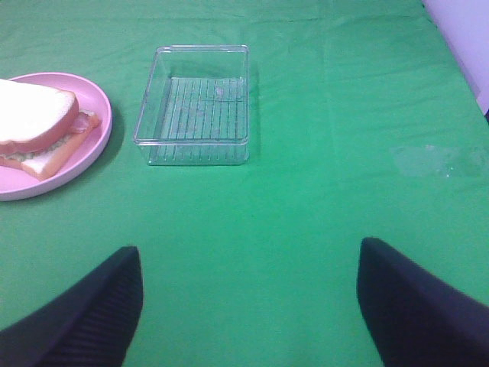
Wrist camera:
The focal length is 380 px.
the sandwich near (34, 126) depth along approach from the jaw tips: 12.6 in
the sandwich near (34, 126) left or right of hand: left
